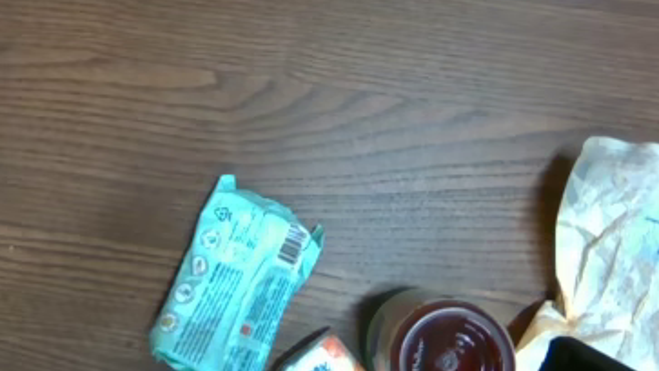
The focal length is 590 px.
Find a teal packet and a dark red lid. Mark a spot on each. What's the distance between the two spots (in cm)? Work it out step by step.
Teal packet: at (251, 255), depth ≈ 36.5 cm
Dark red lid: at (454, 359), depth ≈ 29.6 cm
Offset in the image plane ≈ 11.1 cm
Depth offset = 36.5 − 29.6 = 6.9 cm
Distance = √(offset in the image plane² + depth offset²) = √(11.1² + 6.9²) = 13.1 cm
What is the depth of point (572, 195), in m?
0.36
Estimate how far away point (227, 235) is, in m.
0.37
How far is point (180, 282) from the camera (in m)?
0.36
